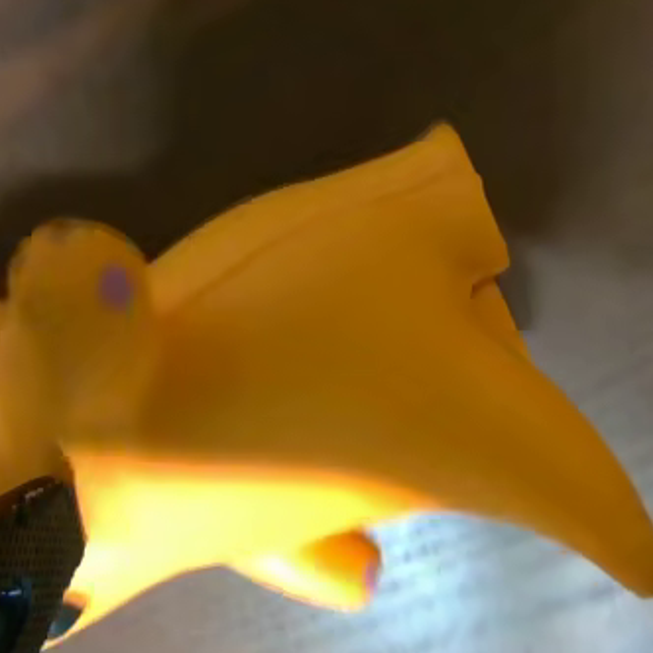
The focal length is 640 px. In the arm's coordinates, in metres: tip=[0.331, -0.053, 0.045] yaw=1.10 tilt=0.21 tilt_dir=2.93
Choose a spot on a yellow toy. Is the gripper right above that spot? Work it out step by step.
Yellow toy: pixel (305, 333)
Going straight down, the gripper lands at: (386, 396)
Offset right in the image: about -0.013 m
Offset up in the image: about 0.025 m
Image right, in the arm's axes = (cos(yaw), sin(yaw)) = (cos(1.10), sin(1.10)) = (0.454, 0.891)
Image up, in the arm's axes = (-sin(yaw), cos(yaw)) = (-0.891, 0.454)
Move = offset right * image right + offset up * image up = -0.013 * (0.454, 0.891) + 0.025 * (-0.891, 0.454) = (-0.028, 0.000) m
Goal = tip + move = (0.331, -0.053) + (-0.028, 0.000) = (0.303, -0.053) m
Length of the move = sqrt((-0.028)^2 + 0.000^2) = 0.028 m
Lined up (within 0.02 m)? 0.028 >= 0.02, so no
